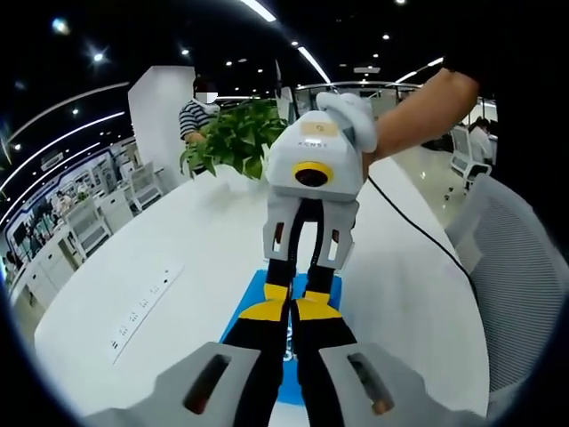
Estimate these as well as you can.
Question: please estimate depth for the container @ <256, 288>
Use mm. Digits only.
Answer: 246

Question: what is distance of the spot at pixel <438, 287> to the camera
Use mm. Digits only.
Answer: 213

Question: Compute the norm of the vector from the spot at pixel <386, 161> to the container @ <256, 288>. Use mm. Digits only.
Answer: 822

Question: In this picture, how far from the camera is the spot at pixel <300, 304> (mm)? Digits only.
Answer: 101

Question: which one is more distant the spot at pixel <384, 88> or the spot at pixel <166, 104>
Answer: spot at pixel <384, 88>

